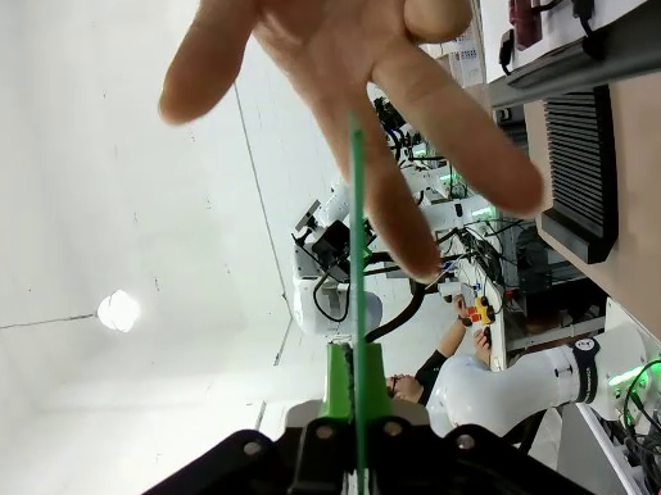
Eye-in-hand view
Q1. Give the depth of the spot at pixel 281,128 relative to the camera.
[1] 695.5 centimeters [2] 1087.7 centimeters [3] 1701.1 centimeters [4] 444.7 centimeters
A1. 4

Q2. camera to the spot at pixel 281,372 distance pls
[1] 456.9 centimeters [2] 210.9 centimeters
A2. 1

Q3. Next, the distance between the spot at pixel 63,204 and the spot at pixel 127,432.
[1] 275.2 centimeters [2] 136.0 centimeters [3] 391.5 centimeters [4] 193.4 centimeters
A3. 1

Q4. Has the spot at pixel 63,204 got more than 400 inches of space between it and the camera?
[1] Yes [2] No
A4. 2

